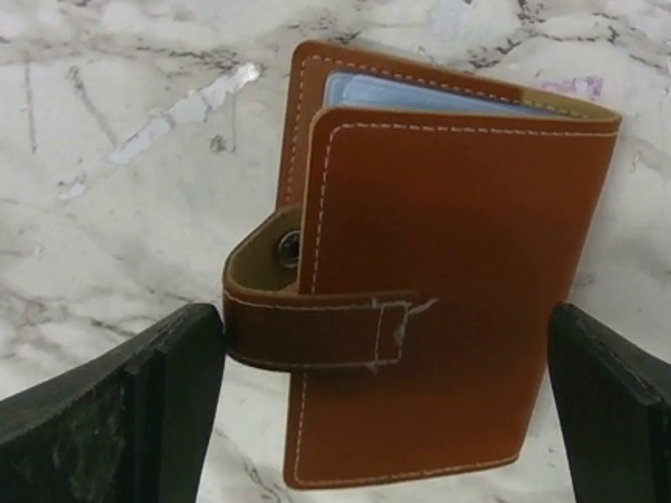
1. Measured only along the gripper's pointing direction, how far away from the fingertips is the brown wallet? In m, please.
0.009 m.
2. In the left-right direction, how far is the brown wallet from the fingers? In m, please.
Right 0.004 m.
